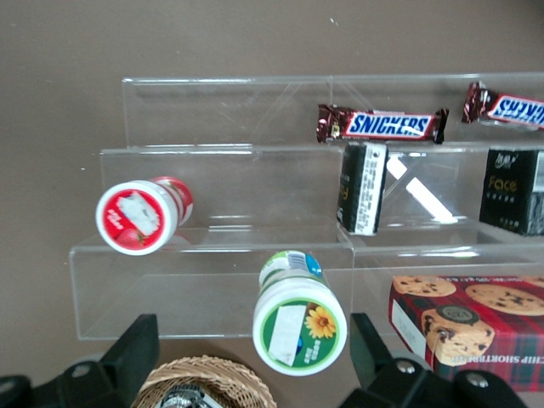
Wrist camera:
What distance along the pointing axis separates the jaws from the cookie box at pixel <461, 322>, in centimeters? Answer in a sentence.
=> Measured along the approach axis, the fingertips are short of the cookie box at pixel <461, 322> by 4.1 centimeters.
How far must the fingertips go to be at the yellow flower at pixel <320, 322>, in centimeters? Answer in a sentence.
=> The yellow flower at pixel <320, 322> is located 4.7 centimeters from the end effector's fingertips.
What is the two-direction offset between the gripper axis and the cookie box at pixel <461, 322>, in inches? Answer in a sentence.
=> The alignment correction needed for the cookie box at pixel <461, 322> in gripper coordinates is 4.9 inches to the right and 1.0 inches down.
